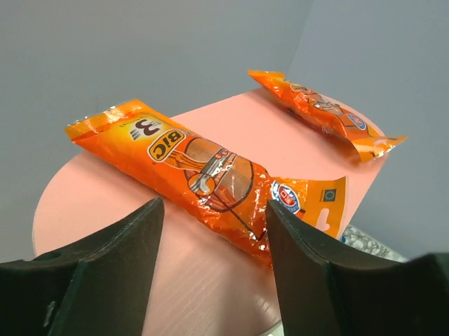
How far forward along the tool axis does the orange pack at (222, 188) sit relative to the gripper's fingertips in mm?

14 mm.

